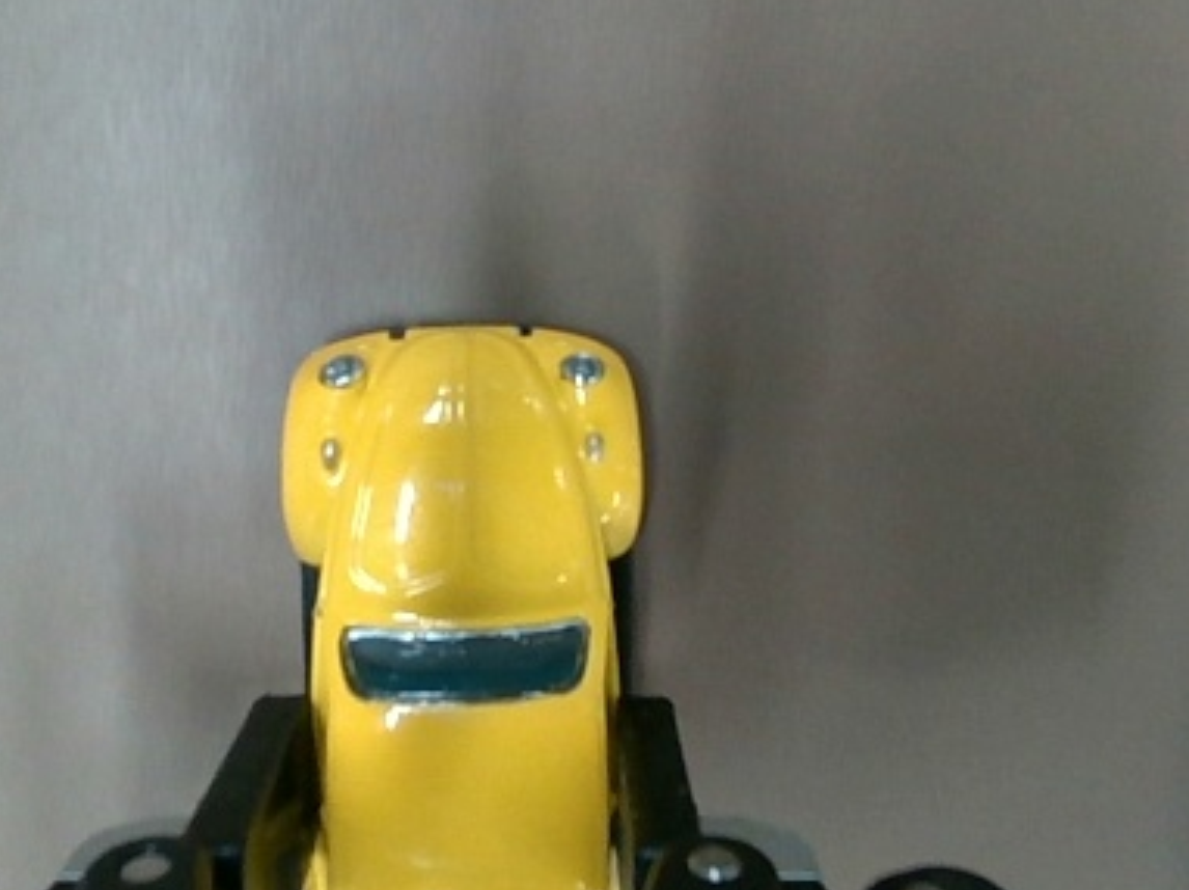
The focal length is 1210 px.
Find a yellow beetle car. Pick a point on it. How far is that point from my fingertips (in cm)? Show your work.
Where the fingertips would meet: pixel (459, 762), depth ≈ 16.4 cm
Yellow beetle car: pixel (459, 462), depth ≈ 14.7 cm
Ahead = object depth - fingertip depth = 14.7 - 16.4 = -1.7 cm
Right of the fingertips ≈ 0.1 cm
Down from the fingertips ≈ -4.3 cm
Total distance = √(ahead² + right² + down²) = √((-1.7)² + 0.1² + (-4.3)²) = 4.6 cm
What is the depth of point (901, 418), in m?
0.176
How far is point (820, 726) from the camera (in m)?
0.180
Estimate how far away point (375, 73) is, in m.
0.168
